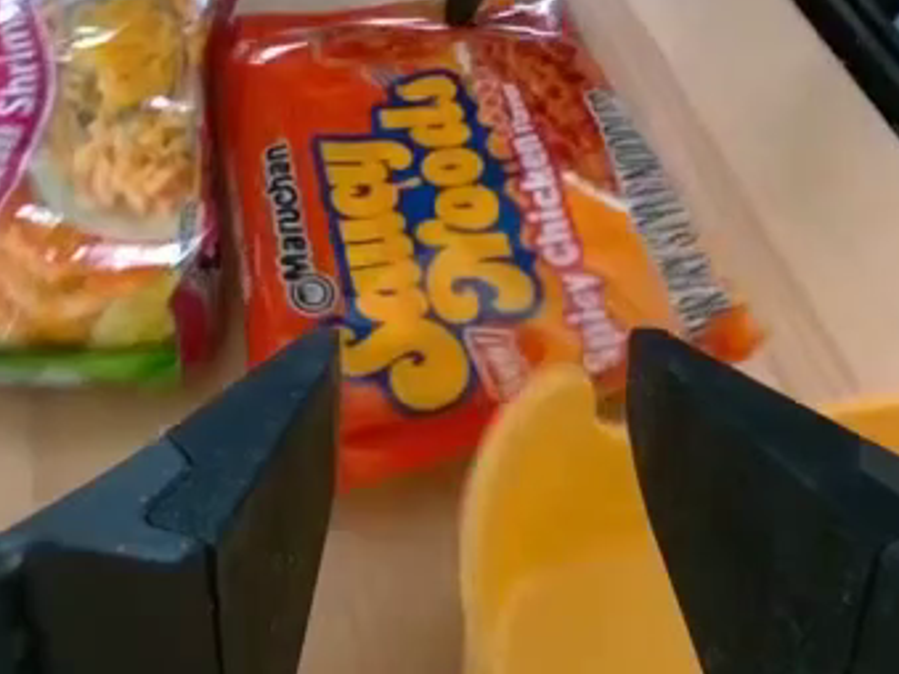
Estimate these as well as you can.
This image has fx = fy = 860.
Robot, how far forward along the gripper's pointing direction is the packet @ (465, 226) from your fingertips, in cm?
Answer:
9.8 centimetres.
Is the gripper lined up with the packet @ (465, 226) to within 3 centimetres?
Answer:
Yes.
